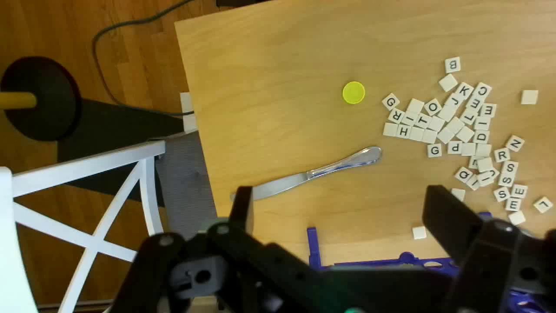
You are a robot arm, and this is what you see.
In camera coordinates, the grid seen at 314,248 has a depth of 51.0 cm.
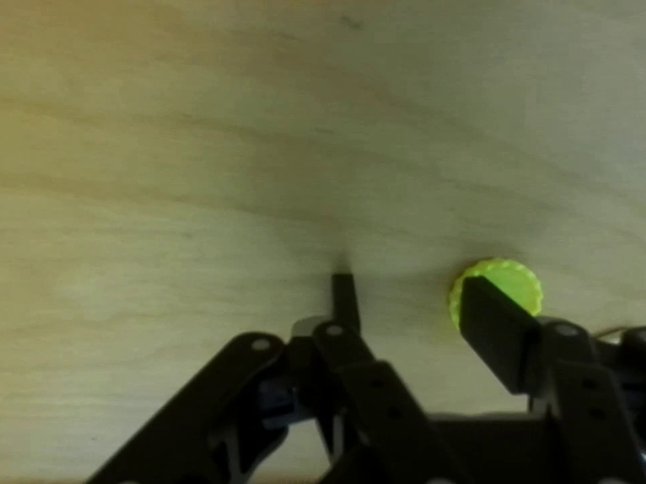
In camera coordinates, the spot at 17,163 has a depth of 14.1 cm.
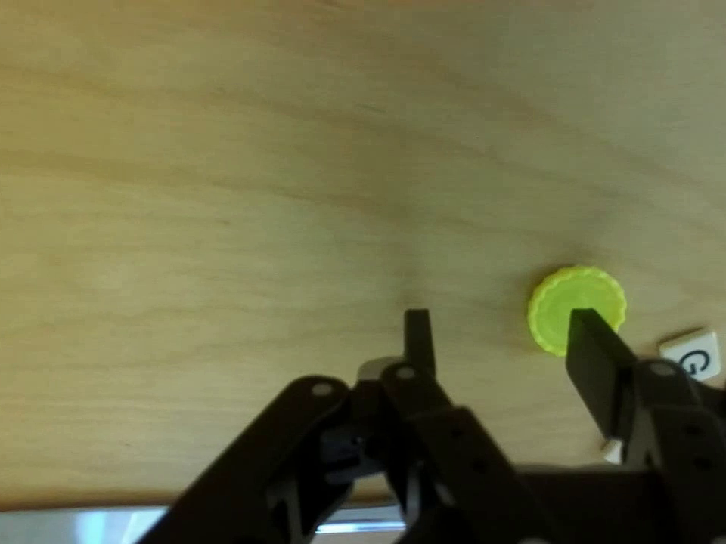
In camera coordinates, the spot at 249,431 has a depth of 10.6 cm.
